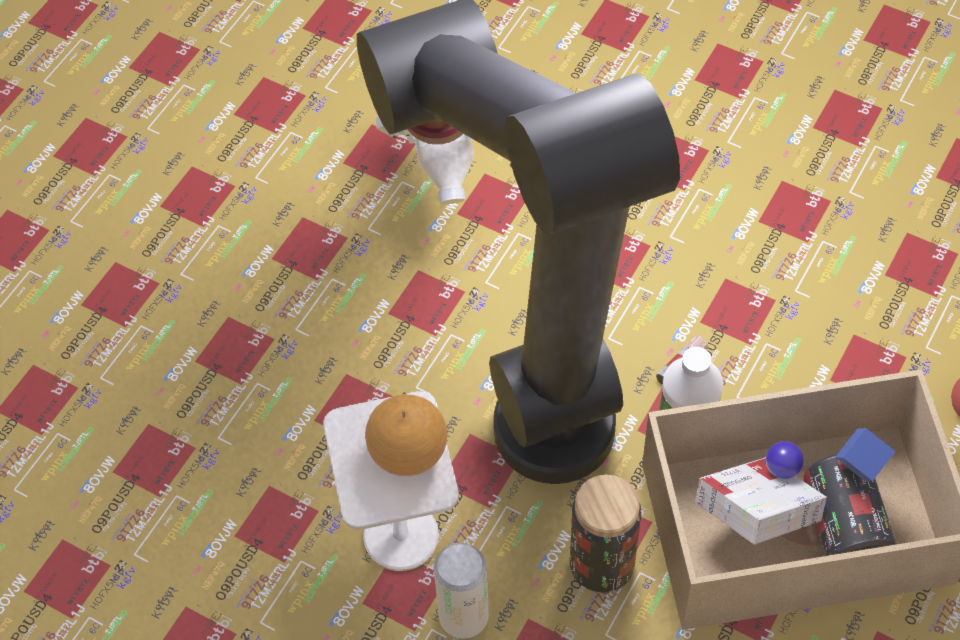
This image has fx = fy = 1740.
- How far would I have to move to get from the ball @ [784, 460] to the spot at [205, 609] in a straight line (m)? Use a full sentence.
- The straight-line distance between the ball @ [784, 460] and the spot at [205, 609] is 0.64 m.
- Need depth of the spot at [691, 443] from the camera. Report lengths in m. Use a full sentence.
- In this image, the depth of the spot at [691, 443] is roughly 1.91 m.
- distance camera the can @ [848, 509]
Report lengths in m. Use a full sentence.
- The can @ [848, 509] sits 1.83 m from the camera.
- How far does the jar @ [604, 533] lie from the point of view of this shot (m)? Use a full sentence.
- From the viewpoint of this photo, the jar @ [604, 533] is 1.75 m away.
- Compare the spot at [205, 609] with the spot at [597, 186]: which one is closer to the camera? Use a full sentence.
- Comparing the spot at [205, 609] with the spot at [597, 186], the nearer to the camera is the spot at [597, 186].
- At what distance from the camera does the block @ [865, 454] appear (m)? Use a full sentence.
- From the lens, the block @ [865, 454] is about 1.81 m away.
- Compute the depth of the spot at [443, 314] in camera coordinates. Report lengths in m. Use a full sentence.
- In this image, the depth of the spot at [443, 314] is roughly 2.06 m.
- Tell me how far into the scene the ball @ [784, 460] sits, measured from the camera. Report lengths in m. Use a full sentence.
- The ball @ [784, 460] appears at a camera distance of 1.84 m.
